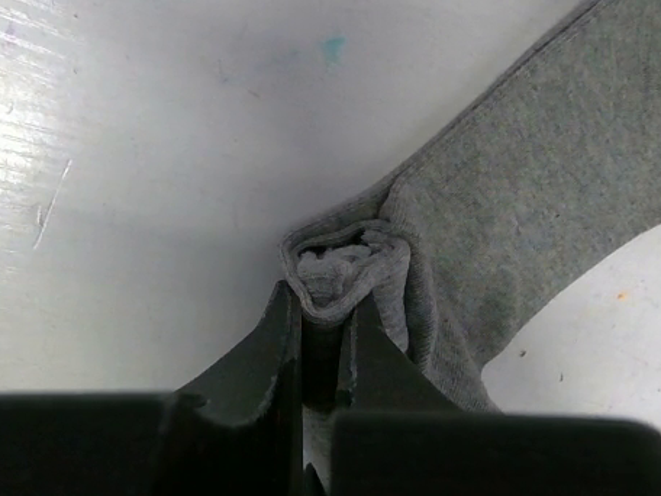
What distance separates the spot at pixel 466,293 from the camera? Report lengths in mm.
That's 178 millimeters.

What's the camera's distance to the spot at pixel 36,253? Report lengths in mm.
It's about 139 millimeters away.

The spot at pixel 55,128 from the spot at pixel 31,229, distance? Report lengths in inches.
They're about 1 inch apart.

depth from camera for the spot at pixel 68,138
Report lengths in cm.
Around 13 centimeters.

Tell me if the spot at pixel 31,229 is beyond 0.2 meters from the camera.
nope

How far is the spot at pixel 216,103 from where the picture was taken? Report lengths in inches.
About 5 inches from the camera.

